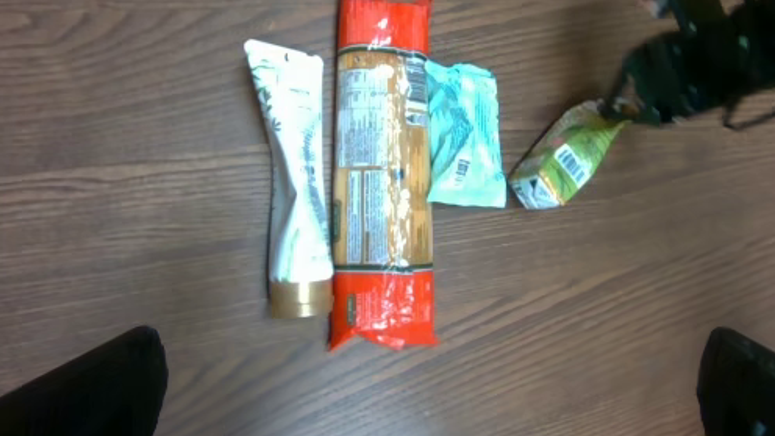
From the hand's current position, the white tube at pixel x=288, y=72 is to the left.
From the hand's current position, the green packet at pixel x=555, y=169 is to the right.
The green packet at pixel x=555, y=169 lies at roughly 447 mm from the camera.
Measured along the approach axis, the fingertips are short of the white tube at pixel x=288, y=72 by 324 mm.
